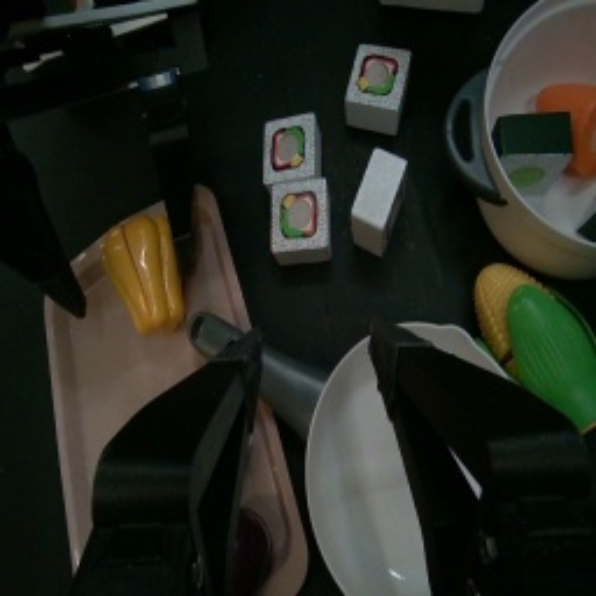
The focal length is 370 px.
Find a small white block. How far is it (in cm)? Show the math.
Position in the image: (378, 201)
Edges: (356, 195), (396, 208)
Apparent size = √((396 − 356)² + (208 − 195)²) = 42 px
True size ≈ 2.4 cm
Depth = focal length × true size ÷ apparent size = 370 × 2.4 ÷ 42 = 21.1 cm
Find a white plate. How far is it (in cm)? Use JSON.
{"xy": [362, 506], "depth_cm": 21.2}
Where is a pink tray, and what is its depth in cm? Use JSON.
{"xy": [103, 371], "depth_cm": 26.9}
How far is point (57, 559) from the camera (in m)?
0.245
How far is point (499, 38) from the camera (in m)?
0.262
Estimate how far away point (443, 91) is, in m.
0.263
